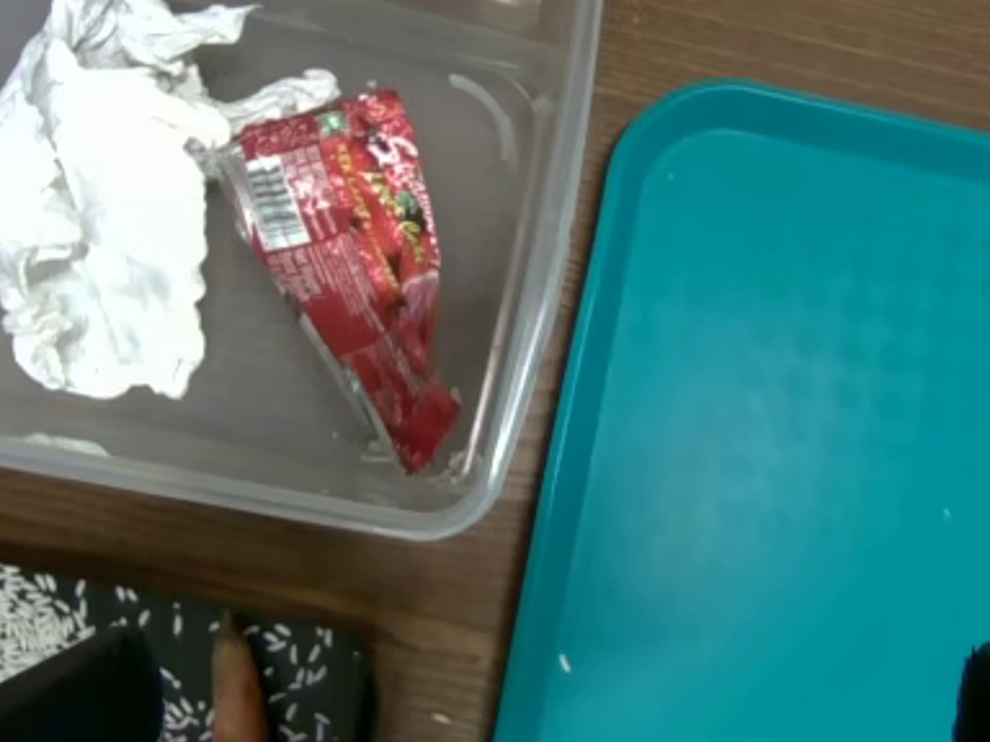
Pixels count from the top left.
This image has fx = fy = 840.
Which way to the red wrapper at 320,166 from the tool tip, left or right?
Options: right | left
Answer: left
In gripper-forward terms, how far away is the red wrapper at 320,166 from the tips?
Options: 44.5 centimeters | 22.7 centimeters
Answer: 22.7 centimeters
